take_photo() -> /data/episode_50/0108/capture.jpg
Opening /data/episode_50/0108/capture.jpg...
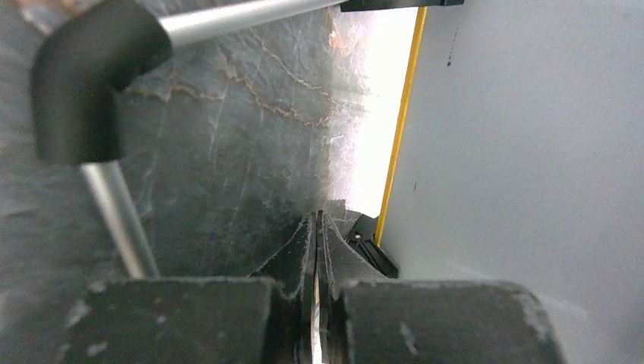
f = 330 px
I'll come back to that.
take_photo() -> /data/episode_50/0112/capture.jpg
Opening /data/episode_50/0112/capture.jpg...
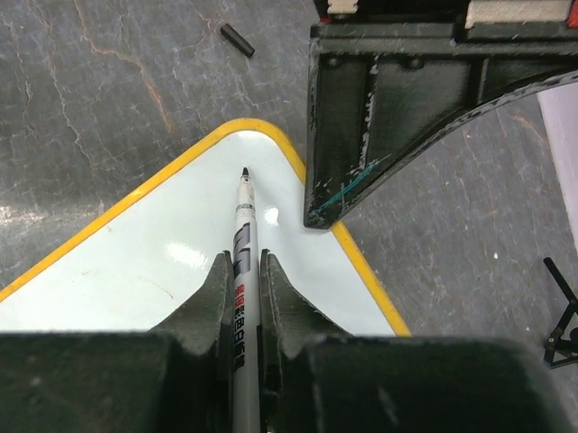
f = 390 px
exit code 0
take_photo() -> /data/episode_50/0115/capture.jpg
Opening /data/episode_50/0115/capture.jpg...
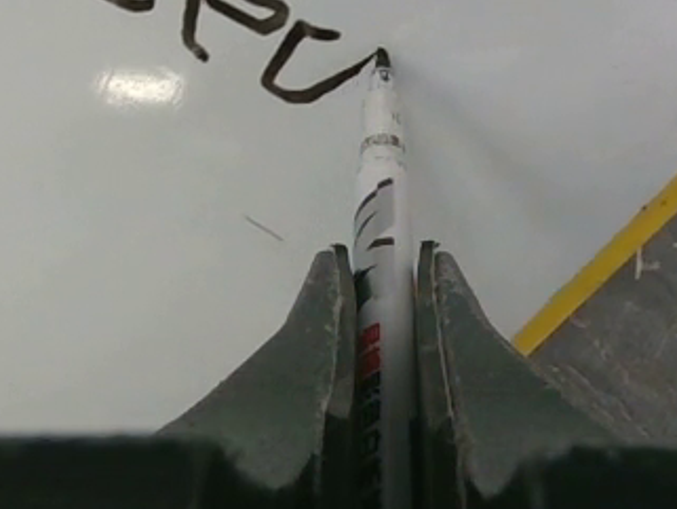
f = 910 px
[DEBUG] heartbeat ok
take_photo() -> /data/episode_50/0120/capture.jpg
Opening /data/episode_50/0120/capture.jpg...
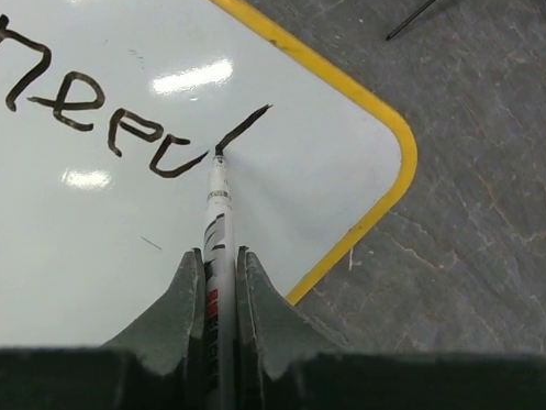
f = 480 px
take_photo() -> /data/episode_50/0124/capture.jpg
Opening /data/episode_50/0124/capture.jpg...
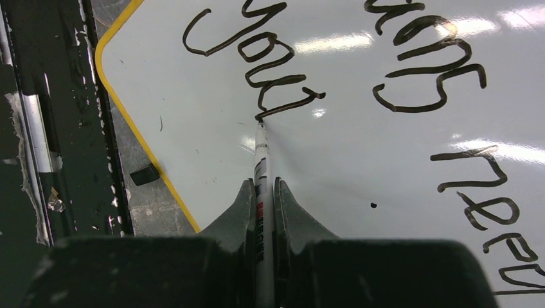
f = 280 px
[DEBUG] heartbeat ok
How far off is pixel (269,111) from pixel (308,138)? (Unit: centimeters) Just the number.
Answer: 3.2
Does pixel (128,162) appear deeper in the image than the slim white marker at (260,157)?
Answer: yes
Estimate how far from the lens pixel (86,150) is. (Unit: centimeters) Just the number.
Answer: 25.2
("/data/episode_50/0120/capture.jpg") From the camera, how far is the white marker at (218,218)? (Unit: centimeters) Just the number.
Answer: 15.2
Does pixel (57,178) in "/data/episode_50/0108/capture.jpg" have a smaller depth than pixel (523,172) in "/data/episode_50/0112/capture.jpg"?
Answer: yes
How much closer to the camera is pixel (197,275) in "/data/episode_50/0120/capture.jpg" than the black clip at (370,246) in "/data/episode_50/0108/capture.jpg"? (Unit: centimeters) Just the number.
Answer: 10.2
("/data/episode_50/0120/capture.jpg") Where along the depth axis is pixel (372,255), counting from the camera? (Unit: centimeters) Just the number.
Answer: 40.1
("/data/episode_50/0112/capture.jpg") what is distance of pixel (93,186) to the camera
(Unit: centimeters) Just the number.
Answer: 33.8
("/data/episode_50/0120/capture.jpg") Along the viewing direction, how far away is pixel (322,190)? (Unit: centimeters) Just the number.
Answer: 19.9
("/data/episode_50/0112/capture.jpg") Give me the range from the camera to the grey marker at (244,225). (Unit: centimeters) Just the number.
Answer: 15.2
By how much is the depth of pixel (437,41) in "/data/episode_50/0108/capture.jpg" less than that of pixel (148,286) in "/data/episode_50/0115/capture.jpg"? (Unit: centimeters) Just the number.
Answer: 9.7
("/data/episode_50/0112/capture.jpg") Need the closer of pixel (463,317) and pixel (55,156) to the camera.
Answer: pixel (55,156)
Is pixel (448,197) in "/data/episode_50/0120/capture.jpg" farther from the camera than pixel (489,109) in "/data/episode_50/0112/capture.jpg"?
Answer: yes
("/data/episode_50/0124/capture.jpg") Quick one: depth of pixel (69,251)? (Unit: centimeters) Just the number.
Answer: 3.4
